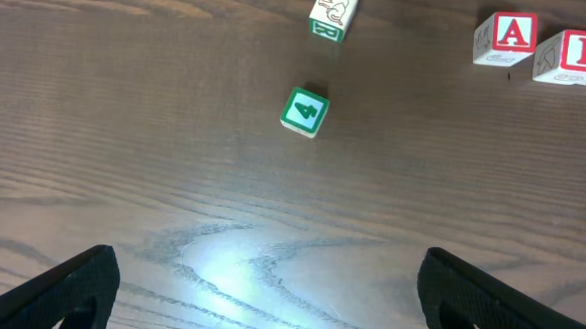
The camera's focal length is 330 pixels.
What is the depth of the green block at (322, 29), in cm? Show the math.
True size ≈ 2.9 cm
Opposite edges: (309, 25), (342, 37)
Size in the image = √((342 - 309)² + (37 - 25)²) = 35 px
Depth = focal length × true size / size in the image = 330 × 2.9 / 35 = 27.3 cm
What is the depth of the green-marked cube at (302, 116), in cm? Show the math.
True size ≈ 3.3 cm
Opposite edges: (296, 131), (312, 93)
Size in the image = √((312 - 296)² + (131 - 93)²) = 41 px
Depth = focal length × true size / size in the image = 330 × 3.3 / 41 = 26.6 cm
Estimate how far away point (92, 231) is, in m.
0.302
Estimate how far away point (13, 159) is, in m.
0.318
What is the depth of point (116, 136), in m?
0.306
